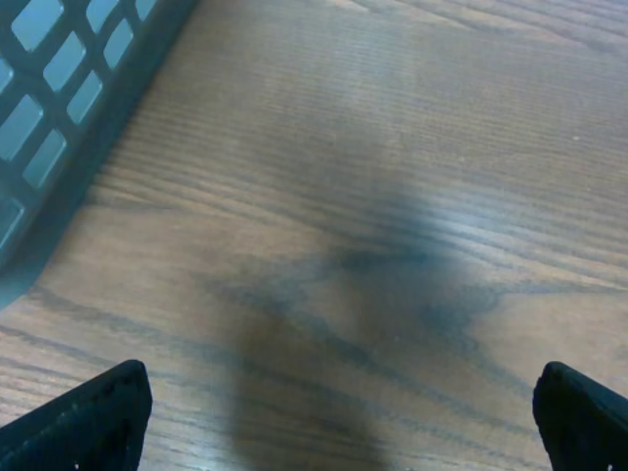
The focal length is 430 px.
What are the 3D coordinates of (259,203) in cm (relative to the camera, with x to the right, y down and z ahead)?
(-3.1, -1.8, 24.5)

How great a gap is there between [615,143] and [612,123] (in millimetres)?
16

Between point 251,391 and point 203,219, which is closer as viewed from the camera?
point 251,391

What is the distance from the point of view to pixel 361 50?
0.952 ft

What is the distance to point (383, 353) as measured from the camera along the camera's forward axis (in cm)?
21.3

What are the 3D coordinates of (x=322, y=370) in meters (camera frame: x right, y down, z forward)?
(0.004, 0.067, 0.210)

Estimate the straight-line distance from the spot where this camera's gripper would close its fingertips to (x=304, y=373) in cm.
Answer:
12.0

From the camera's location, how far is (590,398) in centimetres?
7.1

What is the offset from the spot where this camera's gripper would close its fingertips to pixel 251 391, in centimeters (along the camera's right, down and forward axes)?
(-3.5, 4.2, 11.2)

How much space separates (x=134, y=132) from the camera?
264 millimetres

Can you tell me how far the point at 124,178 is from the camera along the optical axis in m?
0.25

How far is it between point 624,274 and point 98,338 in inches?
11.18

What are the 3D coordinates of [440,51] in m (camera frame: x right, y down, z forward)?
(0.088, -0.128, 0.290)

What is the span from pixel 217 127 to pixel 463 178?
6.04 inches

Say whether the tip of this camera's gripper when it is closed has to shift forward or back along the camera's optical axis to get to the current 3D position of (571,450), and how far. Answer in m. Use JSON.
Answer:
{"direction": "back", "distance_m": 0.017}

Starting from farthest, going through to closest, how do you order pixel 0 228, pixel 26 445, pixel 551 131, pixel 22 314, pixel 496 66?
1. pixel 496 66
2. pixel 551 131
3. pixel 22 314
4. pixel 0 228
5. pixel 26 445

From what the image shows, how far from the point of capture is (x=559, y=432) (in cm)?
8.1

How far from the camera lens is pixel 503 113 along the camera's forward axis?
0.27 metres

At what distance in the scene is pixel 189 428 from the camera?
0.20 metres

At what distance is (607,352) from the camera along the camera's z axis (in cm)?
21.1

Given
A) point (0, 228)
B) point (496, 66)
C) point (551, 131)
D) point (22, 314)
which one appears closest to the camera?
point (0, 228)

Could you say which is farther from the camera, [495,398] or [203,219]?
[203,219]

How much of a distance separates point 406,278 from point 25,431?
0.611 ft

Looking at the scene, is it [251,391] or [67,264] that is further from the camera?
[67,264]

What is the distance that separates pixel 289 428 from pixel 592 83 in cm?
29.3

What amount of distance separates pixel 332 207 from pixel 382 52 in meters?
0.12

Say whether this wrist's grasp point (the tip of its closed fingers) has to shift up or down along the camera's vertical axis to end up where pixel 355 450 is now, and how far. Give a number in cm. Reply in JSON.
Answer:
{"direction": "down", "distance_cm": 6.7}
